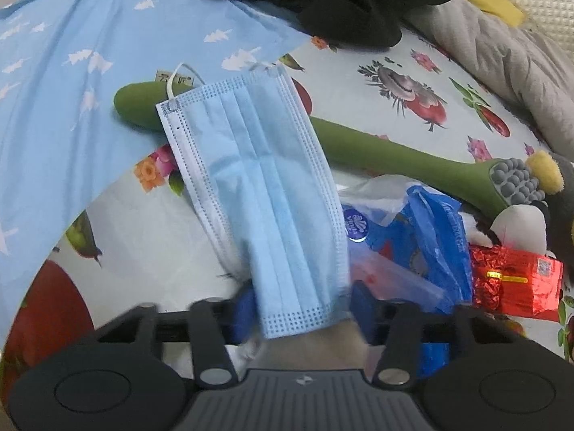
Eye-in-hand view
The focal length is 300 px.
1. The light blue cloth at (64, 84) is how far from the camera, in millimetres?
179 mm
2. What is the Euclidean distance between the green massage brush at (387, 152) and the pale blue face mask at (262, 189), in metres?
0.114 m
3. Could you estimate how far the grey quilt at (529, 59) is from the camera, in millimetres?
400 mm
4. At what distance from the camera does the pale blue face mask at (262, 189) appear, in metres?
0.173 m
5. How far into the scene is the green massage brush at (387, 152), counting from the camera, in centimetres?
23.4 cm
